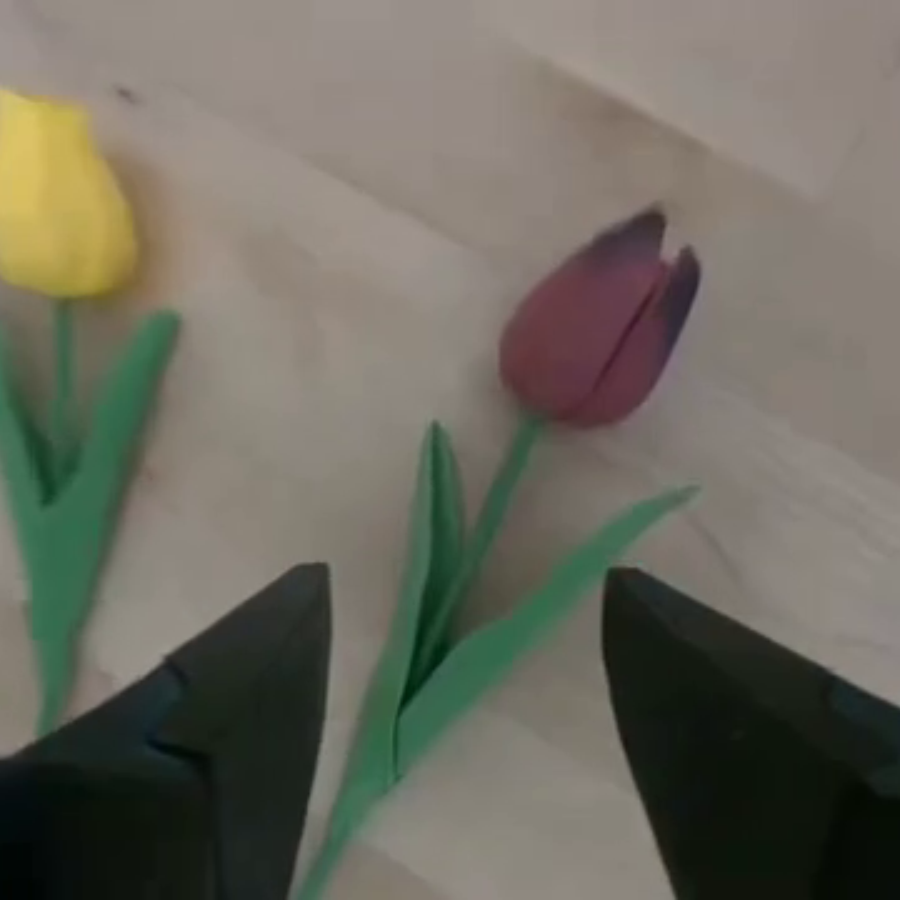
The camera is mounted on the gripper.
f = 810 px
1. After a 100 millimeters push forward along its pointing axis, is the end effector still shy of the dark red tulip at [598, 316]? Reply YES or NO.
NO.
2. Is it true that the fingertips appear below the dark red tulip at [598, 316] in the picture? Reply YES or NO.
YES.
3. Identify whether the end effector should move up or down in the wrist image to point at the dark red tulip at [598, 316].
Up.
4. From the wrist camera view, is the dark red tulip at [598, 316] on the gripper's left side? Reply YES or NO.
NO.
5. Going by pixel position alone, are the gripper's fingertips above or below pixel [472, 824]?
Above.
